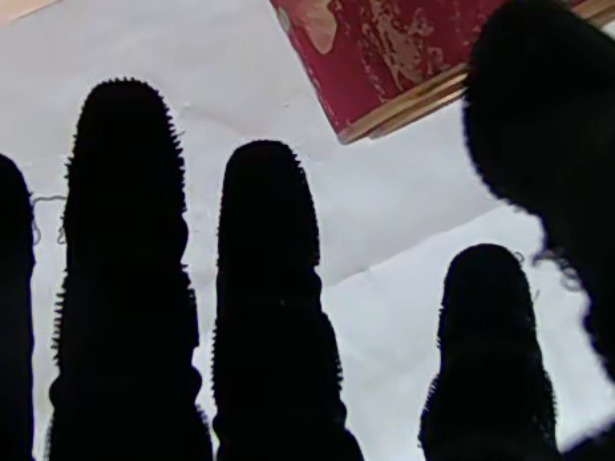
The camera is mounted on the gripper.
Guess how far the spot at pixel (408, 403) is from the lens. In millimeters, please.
about 419 mm

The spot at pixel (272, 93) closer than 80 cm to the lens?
yes

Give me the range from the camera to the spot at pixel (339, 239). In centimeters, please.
about 43.0 cm

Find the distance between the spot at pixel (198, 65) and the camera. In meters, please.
about 0.424 m

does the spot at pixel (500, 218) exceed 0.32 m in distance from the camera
yes

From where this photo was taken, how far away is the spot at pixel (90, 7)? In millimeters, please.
about 413 mm

